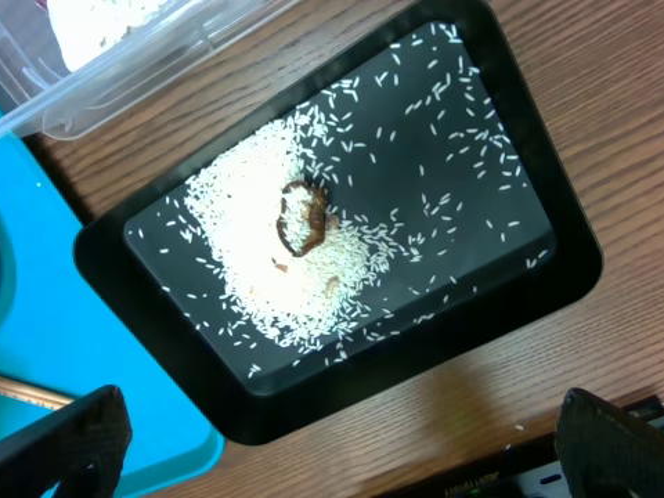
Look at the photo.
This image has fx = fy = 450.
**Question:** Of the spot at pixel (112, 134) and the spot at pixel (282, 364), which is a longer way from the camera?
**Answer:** The spot at pixel (282, 364)

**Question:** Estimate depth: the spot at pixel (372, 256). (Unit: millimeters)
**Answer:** Roughly 298 mm

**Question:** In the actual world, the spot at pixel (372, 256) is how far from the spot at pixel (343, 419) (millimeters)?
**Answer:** Roughly 143 mm

